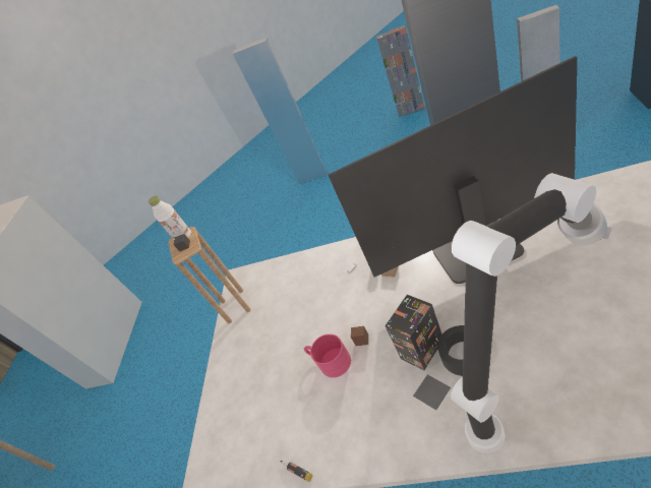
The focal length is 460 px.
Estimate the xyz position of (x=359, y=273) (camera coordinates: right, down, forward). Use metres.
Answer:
(0.108, 0.095, 1.444)

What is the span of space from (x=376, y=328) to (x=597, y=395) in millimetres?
541

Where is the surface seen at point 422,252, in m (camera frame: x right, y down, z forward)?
(0.272, 0.024, 1.280)

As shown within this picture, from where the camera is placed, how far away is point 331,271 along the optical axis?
1494 millimetres

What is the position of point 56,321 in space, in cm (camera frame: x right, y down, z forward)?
(-133.2, 38.5, 226.2)

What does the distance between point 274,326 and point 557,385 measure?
79.1cm

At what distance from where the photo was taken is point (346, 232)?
2.68 metres

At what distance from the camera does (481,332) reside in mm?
737

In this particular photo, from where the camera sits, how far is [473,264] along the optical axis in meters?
0.66

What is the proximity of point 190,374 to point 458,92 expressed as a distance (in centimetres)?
189.1

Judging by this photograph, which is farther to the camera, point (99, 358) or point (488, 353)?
point (99, 358)

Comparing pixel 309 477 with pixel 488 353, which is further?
pixel 309 477

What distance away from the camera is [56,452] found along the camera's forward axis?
2.33 metres

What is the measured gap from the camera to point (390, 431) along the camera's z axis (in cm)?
107.6

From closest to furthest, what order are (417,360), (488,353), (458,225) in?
(488,353) → (417,360) → (458,225)

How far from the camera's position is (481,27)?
5.968 ft

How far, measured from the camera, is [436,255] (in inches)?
53.96

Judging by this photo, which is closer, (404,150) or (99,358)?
(404,150)

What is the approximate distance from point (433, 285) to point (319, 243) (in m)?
1.43

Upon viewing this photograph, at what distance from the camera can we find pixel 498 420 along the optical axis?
0.98 m

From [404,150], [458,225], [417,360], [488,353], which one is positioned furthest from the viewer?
[458,225]

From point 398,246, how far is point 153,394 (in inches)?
68.61

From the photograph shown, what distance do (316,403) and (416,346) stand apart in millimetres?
317
